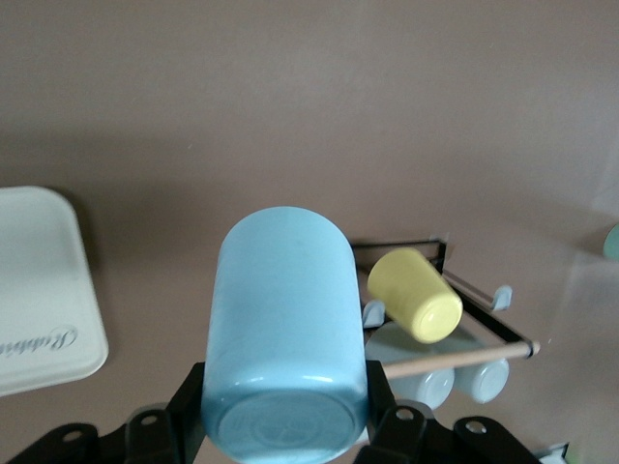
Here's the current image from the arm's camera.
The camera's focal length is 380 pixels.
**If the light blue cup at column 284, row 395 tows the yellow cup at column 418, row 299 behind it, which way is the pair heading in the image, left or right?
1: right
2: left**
2: left

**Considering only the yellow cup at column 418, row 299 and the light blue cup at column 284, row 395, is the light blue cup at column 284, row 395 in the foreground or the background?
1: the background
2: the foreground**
2: the foreground

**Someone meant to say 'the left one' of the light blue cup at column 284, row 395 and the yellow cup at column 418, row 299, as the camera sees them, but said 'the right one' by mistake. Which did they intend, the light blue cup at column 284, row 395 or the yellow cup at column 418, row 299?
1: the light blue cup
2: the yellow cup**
1: the light blue cup

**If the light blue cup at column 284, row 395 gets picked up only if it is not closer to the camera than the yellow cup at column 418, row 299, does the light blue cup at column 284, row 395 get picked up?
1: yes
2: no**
2: no

